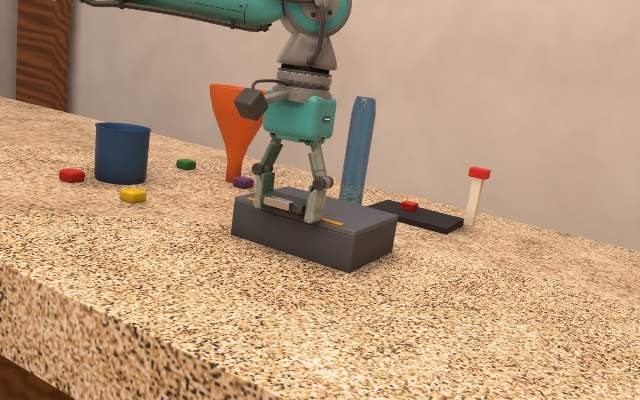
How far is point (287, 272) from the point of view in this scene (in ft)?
2.110

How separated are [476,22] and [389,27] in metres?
0.267

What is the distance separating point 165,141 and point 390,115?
71.1cm

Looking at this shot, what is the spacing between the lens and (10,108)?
1620mm

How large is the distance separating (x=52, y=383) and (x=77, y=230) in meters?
0.203

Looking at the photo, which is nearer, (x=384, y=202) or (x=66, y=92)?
(x=384, y=202)

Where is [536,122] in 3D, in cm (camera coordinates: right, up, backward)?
(59.7, 21.4, -156.0)

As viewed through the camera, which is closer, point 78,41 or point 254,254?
point 254,254

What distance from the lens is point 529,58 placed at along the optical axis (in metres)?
1.549

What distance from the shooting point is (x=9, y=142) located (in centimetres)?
114.3

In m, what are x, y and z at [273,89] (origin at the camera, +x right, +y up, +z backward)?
(-0.053, 0.125, -0.642)

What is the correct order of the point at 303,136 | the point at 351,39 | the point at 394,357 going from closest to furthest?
the point at 394,357 → the point at 303,136 → the point at 351,39

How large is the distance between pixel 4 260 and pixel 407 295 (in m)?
0.419

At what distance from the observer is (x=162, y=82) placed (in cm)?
223.8

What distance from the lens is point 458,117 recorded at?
1667 millimetres

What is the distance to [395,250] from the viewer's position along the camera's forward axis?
2.579 ft

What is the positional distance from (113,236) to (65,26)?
82.24 inches

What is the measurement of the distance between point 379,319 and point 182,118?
181.3cm

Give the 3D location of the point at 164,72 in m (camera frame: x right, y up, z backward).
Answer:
(-0.612, 0.502, -2.226)

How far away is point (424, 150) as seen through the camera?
1.732 m

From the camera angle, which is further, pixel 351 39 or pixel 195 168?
pixel 351 39

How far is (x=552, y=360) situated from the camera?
0.518m

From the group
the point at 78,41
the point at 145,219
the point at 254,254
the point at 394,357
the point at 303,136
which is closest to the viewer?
the point at 394,357
